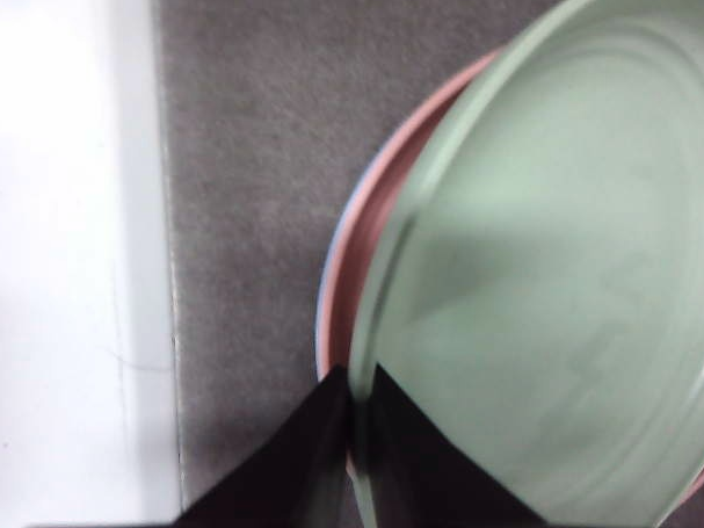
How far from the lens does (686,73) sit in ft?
0.496

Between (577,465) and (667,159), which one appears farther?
(577,465)

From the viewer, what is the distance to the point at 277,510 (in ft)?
0.228

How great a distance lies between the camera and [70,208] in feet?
0.562

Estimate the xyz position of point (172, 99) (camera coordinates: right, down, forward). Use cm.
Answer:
(-6.0, -5.5, 17.4)

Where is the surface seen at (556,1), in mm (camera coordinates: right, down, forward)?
(80, -103, 204)

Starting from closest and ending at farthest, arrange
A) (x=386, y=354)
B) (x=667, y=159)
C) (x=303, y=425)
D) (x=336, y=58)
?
(x=303, y=425) → (x=386, y=354) → (x=667, y=159) → (x=336, y=58)

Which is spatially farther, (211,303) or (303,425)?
(211,303)

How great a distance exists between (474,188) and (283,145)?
8.0cm

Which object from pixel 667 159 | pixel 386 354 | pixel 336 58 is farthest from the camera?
pixel 336 58

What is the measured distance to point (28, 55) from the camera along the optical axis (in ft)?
0.530

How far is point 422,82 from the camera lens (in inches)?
7.69

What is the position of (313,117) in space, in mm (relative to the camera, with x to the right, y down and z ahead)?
(-14, -53, 187)

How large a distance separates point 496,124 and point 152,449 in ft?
0.527

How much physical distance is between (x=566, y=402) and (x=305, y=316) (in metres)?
0.099

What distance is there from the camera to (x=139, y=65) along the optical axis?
170 millimetres

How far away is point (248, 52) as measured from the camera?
0.178m

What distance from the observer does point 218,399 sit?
0.194 meters

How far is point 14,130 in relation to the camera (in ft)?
0.537

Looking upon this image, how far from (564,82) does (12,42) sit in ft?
0.531

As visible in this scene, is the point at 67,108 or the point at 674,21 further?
the point at 67,108

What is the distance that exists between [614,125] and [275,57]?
0.111m

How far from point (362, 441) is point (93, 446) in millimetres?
123
